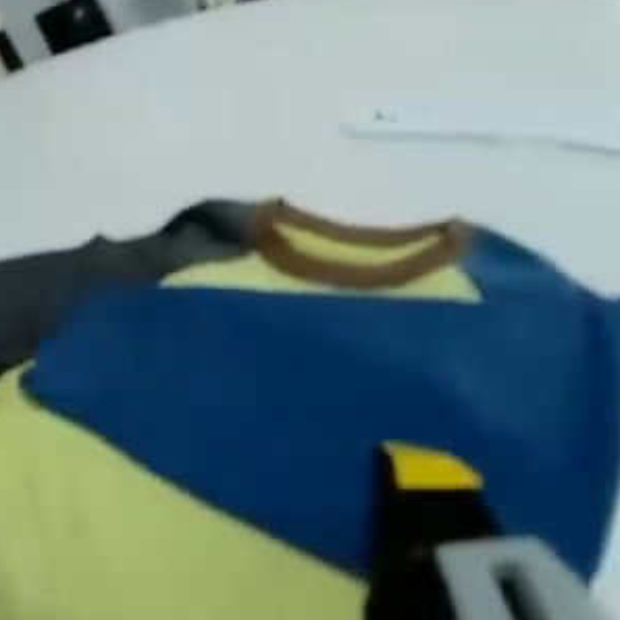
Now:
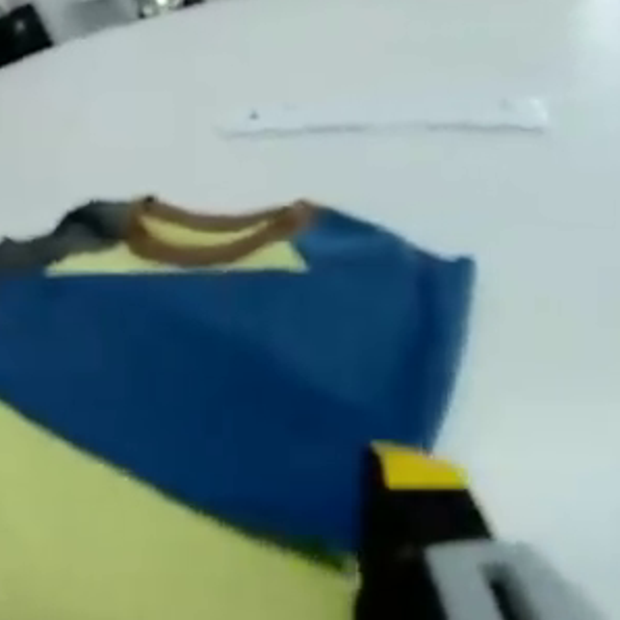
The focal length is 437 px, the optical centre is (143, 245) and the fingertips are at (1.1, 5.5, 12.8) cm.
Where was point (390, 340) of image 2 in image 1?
[569, 386]
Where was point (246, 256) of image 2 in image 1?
[413, 281]
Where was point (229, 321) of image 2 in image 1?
[408, 360]
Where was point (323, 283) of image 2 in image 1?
[499, 318]
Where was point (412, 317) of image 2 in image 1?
[583, 360]
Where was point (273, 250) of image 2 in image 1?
[442, 276]
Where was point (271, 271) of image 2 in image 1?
[443, 300]
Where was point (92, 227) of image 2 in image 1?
[212, 230]
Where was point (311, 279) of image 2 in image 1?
[485, 312]
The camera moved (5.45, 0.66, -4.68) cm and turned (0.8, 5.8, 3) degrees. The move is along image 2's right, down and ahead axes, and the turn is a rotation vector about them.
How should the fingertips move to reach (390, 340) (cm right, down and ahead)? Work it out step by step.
Match in image 1: (569, 386)
Lens distortion: too large to triangulate
Depth ≈ 17.2 cm
Right of the camera ≈ 11.2 cm
Down from the camera ≈ 4.3 cm
From the fingertips = (right, down, depth) − fingertips = (11.2, 4.3, 17.2) − (1.1, 5.5, 12.8) = (10.1, -1.2, 4.4) cm
Between the fingers? no
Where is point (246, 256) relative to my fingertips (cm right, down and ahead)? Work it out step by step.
Match in image 1: (413, 281)
Lens distortion: too large to triangulate
Depth ≈ 24.5 cm
Right of the camera ≈ 5.9 cm
Down from the camera ≈ 0.7 cm
From the fingertips = (right, down, depth) − fingertips = (5.9, 0.7, 24.5) − (1.1, 5.5, 12.8) = (4.8, -4.8, 11.7) cm
Between the fingers? no
